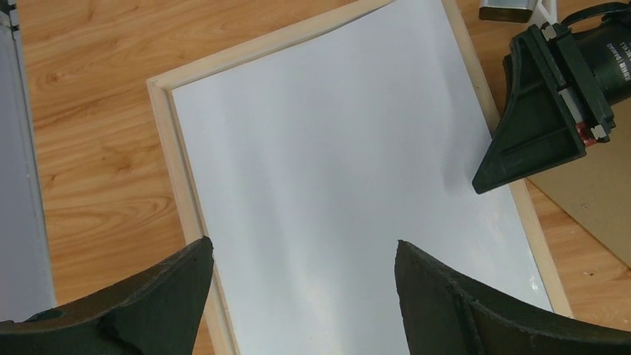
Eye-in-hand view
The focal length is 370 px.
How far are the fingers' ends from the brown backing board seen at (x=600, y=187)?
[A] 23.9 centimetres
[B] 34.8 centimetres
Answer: [B] 34.8 centimetres
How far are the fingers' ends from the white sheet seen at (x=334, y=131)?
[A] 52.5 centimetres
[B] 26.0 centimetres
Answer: [B] 26.0 centimetres
